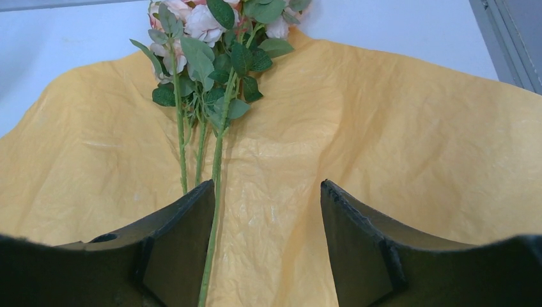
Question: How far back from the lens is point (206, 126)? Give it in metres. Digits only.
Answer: 0.362

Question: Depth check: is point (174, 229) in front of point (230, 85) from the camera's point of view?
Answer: Yes

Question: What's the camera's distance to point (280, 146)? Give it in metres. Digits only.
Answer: 0.344

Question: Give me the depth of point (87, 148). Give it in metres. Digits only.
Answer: 0.362

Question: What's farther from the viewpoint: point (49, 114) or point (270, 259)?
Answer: point (49, 114)

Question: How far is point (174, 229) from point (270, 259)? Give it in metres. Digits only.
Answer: 0.224

